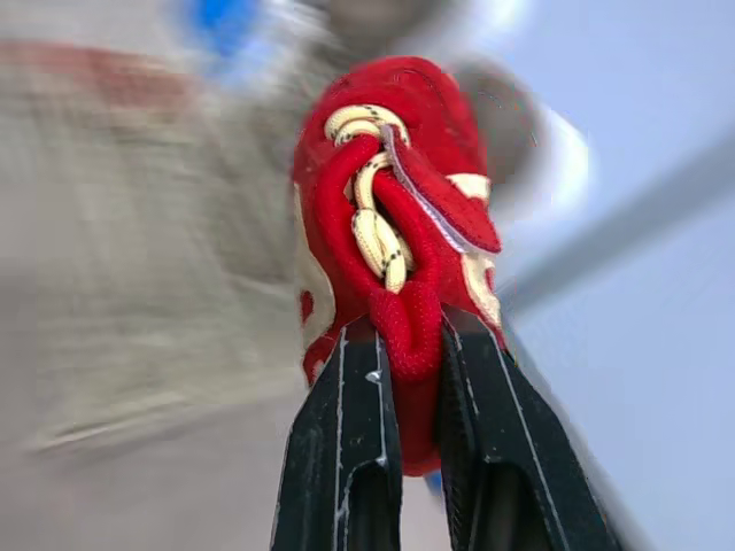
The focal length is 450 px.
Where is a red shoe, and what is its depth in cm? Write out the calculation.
Pixel: (392, 183)
Opposite edges: (299, 272), (492, 261)
Span in pixels = sqrt((492 - 299)^2 + (272 - 261)^2) = 193 px
Real span ≈ 4.7 cm
Depth = focal length * real span / span in pixels = 450 * 4.7 / 193 = 11.0 cm
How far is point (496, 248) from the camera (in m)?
0.11
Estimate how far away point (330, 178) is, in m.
0.10
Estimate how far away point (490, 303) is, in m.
0.11
